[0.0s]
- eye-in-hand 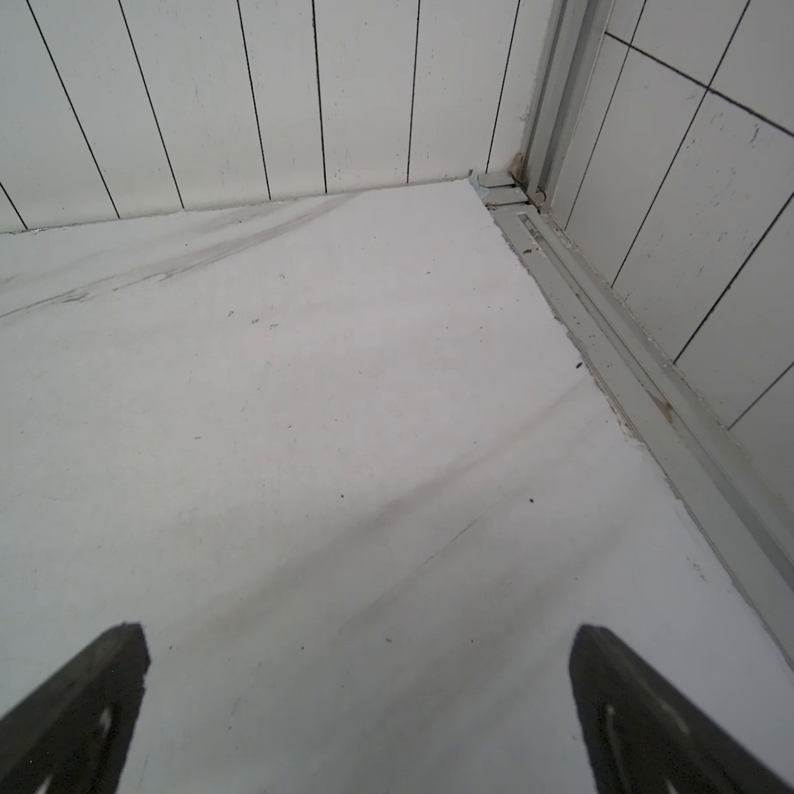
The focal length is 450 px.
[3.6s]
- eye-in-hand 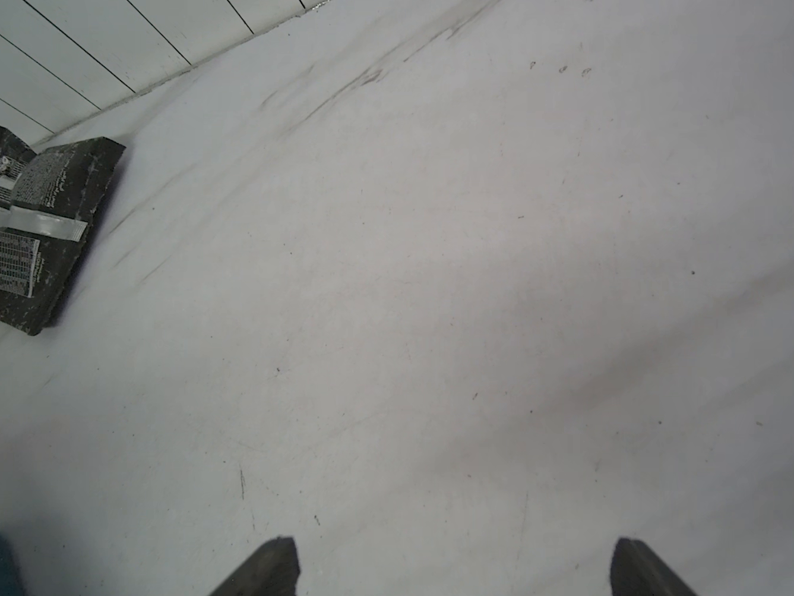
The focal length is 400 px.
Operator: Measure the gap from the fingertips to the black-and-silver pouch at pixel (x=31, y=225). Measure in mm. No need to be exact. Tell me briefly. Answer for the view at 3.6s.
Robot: 440 mm away.
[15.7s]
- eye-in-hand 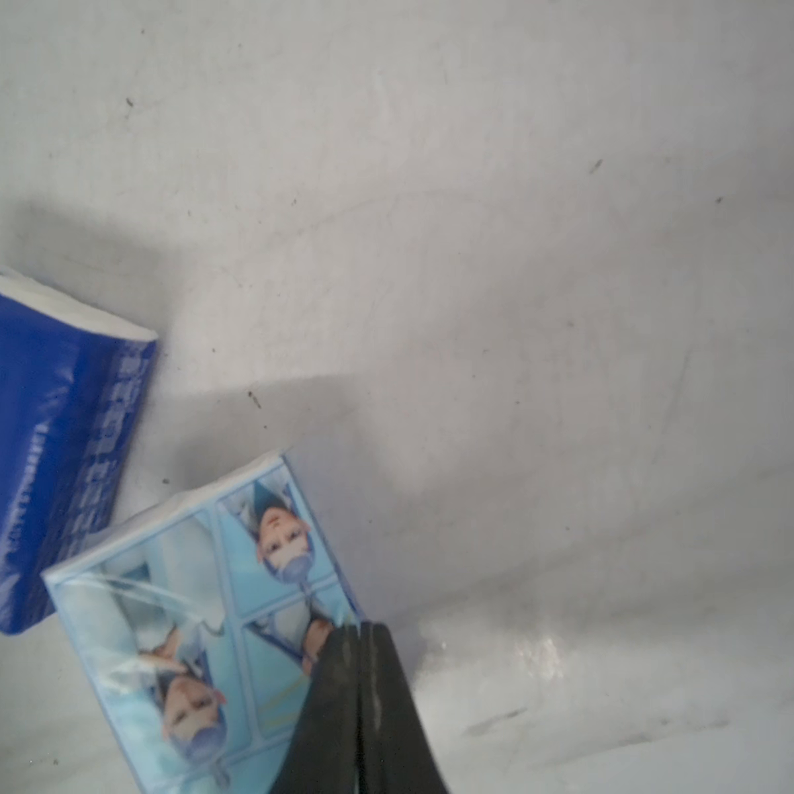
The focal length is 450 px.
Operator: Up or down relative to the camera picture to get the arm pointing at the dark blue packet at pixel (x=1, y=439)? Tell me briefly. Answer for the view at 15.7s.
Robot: The gripper should go up.
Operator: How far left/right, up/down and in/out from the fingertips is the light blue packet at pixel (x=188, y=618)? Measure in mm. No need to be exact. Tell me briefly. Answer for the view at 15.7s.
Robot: 32 mm to the left, 17 mm up and 6 mm back in the gripper frame.
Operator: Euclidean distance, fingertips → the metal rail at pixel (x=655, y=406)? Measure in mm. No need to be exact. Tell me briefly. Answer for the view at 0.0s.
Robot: roughly 224 mm
